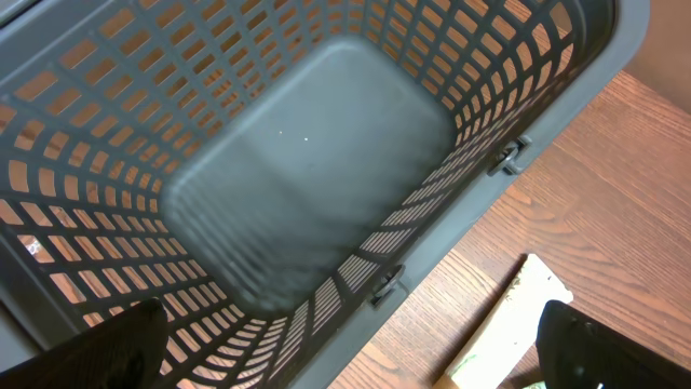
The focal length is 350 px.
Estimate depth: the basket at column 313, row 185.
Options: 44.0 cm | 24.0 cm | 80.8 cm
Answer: 44.0 cm
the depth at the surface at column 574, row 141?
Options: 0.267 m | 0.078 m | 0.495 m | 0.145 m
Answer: 0.495 m
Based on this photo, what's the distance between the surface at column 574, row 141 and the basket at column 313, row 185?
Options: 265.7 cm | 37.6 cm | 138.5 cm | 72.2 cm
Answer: 37.6 cm
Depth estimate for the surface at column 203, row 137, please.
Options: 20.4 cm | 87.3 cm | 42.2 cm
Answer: 42.2 cm
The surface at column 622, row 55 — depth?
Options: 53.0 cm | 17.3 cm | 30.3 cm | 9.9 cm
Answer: 17.3 cm
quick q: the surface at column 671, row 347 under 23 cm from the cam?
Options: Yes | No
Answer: No
